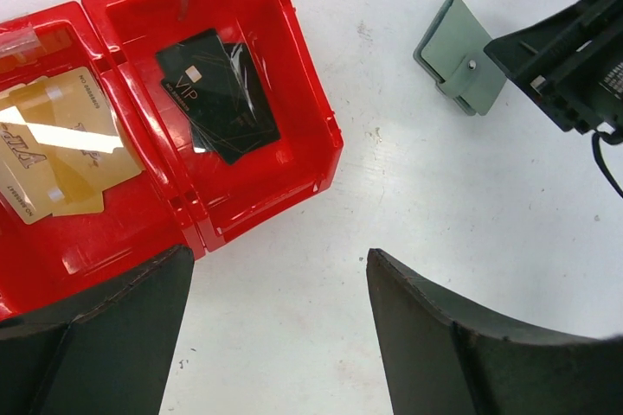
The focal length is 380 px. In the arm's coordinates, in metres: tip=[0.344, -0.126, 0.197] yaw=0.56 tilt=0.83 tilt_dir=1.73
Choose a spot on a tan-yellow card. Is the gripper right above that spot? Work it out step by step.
Tan-yellow card: at (61, 104)
Spot straight below the gripper: (199, 204)
Error right in the image ≈ -0.098 m
Error up in the image ≈ 0.077 m
Image right, in the arm's axes = (cos(yaw), sin(yaw)) = (cos(0.56), sin(0.56)) = (0.847, 0.531)
Image up, in the arm's axes = (-sin(yaw), cos(yaw)) = (-0.531, 0.847)
Move = error right × image right + error up × image up = -0.098 × (0.847, 0.531) + 0.077 × (-0.531, 0.847) = (-0.124, 0.013) m
New position = tip + move = (0.344, -0.126) + (-0.124, 0.013) = (0.220, -0.113) m
Distance to move = √((-0.124)² + 0.013²) = 0.125 m
Lined up (within 0.02 m)? 0.125 ≥ 0.02, so no
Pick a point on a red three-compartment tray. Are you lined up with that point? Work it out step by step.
Red three-compartment tray: at (10, 265)
Spot straight below the gripper: (199, 204)
Error right in the image ≈ -0.127 m
Error up in the image ≈ -0.029 m
Image right, in the arm's axes = (cos(yaw), sin(yaw)) = (cos(0.56), sin(0.56)) = (0.847, 0.531)
Image up, in the arm's axes = (-sin(yaw), cos(yaw)) = (-0.531, 0.847)
Move = error right × image right + error up × image up = -0.127 × (0.847, 0.531) + (-0.029) × (-0.531, 0.847) = (-0.092, -0.092) m
New position = tip + move = (0.344, -0.126) + (-0.092, -0.092) = (0.252, -0.218) m
Distance to move = √((-0.092)² + (-0.092)²) = 0.130 m
Lined up (within 0.02 m)? 0.130 ≥ 0.02, so no
